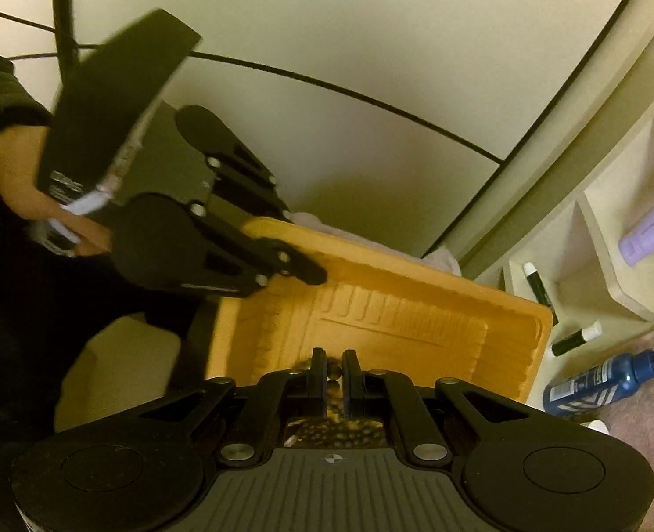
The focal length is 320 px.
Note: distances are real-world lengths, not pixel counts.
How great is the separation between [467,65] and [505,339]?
1.204ft

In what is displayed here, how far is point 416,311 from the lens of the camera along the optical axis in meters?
0.260

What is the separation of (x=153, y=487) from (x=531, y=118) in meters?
0.565

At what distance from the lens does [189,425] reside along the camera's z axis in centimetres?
6.2

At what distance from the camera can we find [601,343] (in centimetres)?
24.1

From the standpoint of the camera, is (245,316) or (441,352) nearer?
(245,316)

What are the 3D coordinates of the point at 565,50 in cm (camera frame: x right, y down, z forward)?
(32.6, -30.5, 29.1)

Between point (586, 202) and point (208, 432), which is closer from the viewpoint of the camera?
point (208, 432)

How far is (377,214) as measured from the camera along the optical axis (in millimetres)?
658

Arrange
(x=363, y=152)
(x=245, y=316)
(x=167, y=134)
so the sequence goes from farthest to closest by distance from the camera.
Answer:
1. (x=363, y=152)
2. (x=245, y=316)
3. (x=167, y=134)

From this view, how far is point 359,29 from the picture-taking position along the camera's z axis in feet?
1.200

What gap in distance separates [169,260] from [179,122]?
0.239ft

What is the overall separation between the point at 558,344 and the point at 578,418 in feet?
0.284

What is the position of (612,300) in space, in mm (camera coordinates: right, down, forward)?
(318, 34, 263)

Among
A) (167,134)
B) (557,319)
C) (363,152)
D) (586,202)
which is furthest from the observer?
(363,152)

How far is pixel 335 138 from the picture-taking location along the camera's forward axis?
52.9cm

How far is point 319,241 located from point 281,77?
1.253ft

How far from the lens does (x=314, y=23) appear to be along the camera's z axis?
36.8cm

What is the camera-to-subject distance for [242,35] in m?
0.394

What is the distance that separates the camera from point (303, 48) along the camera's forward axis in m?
0.405

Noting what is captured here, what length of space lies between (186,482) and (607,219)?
1.118ft

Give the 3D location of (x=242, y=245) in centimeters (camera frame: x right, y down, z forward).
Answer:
(-4.0, -1.0, 15.5)

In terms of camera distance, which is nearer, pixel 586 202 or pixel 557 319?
pixel 586 202
